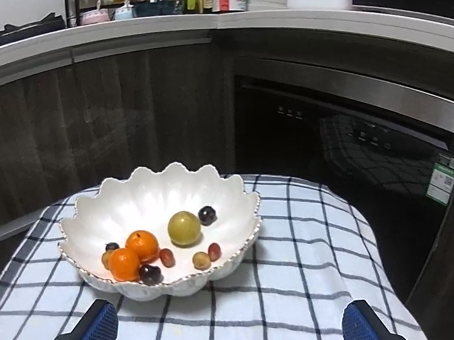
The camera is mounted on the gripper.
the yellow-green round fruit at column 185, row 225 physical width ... 5 cm
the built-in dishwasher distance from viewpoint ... 50 cm
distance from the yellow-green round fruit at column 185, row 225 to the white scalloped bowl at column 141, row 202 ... 13 cm
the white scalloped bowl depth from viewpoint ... 51 cm
